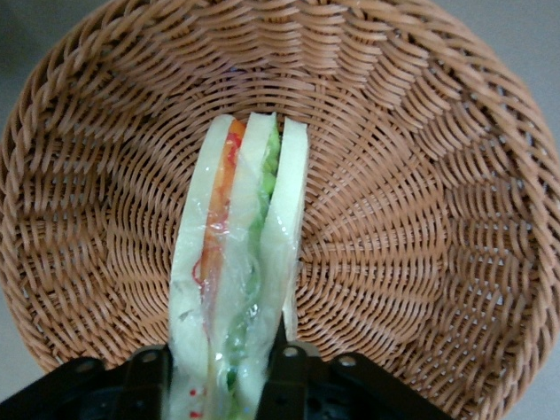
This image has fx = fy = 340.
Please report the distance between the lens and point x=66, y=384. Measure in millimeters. Depth: 100 millimeters.
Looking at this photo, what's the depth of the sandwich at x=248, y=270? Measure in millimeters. Maybe 133 millimeters.
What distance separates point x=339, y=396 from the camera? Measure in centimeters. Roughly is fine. About 10 centimeters.
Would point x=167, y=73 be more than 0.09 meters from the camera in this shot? yes
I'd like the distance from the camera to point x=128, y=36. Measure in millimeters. Maybe 153 millimeters.
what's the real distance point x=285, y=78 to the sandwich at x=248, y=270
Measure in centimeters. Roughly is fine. About 11 centimeters.
